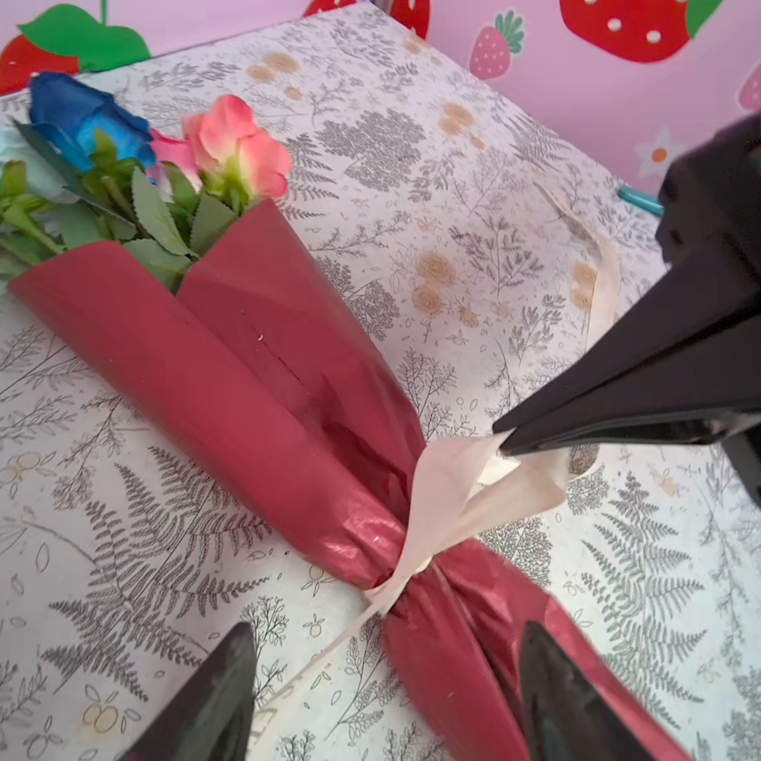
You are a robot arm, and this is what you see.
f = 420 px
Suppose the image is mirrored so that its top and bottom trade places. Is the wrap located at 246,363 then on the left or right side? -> Left
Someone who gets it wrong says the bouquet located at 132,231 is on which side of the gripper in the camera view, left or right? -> Right
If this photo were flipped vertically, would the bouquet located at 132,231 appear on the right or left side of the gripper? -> Left
